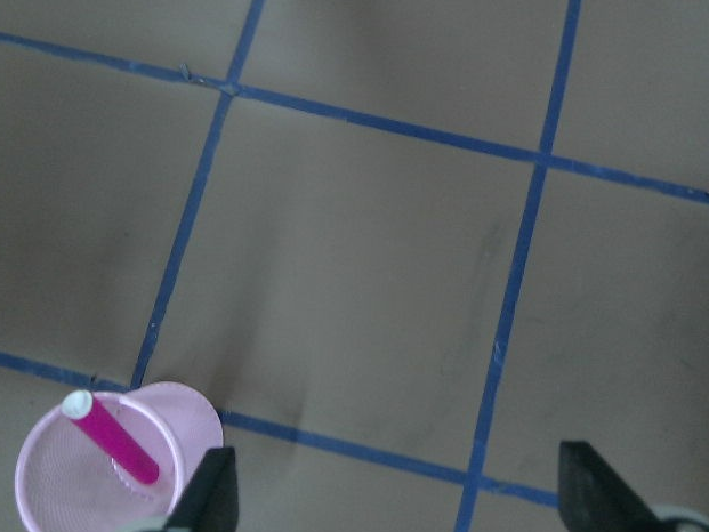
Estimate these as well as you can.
The point at column 403, row 111 appears at a camera distance of 15.9 inches.
As the crow flies, the point at column 259, row 314 to the point at column 376, row 114 is 6.8 inches.
The point at column 682, row 295 sits 15.0 inches from the camera.
The estimated depth of the point at column 259, row 314 from the camera is 15.2 inches.
The distance from the camera to the point at column 191, row 211 is 15.6 inches.
distance from the point at column 682, row 295 to the point at column 403, row 111 is roughly 9.6 inches
The camera is separated from the point at column 701, row 400 by 14.6 inches.
